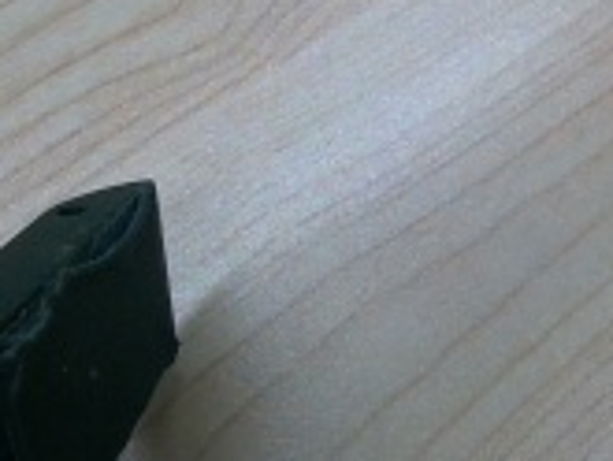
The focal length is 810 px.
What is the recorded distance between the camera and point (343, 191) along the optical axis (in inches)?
4.47

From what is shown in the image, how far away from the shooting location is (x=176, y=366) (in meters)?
0.11

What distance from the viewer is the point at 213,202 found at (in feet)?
0.38

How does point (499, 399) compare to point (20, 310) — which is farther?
point (499, 399)

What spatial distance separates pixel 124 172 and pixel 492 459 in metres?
0.07

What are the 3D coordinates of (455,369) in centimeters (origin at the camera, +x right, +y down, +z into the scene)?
(1.9, 1.8, 10.1)

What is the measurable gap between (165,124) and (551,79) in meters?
0.06

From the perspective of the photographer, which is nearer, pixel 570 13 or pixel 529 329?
pixel 529 329

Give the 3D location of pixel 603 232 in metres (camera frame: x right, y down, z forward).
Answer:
(0.041, 0.000, 0.106)

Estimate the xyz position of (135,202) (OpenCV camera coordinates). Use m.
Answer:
(-0.018, -0.003, 0.091)

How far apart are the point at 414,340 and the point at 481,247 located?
0.63 inches

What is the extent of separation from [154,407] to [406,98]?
2.19 inches

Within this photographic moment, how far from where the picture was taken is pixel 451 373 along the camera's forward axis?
0.10m

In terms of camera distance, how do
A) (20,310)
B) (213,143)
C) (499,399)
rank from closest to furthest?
(20,310) < (499,399) < (213,143)

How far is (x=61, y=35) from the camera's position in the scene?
13.2cm

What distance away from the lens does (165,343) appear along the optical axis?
100 millimetres

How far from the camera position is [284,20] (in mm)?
128

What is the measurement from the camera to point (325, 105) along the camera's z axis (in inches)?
4.73

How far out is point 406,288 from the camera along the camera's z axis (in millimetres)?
106

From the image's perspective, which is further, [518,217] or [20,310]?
[518,217]

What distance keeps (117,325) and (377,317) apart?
0.04 meters

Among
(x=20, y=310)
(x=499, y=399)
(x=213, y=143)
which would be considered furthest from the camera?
(x=213, y=143)

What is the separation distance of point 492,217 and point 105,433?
0.187 feet
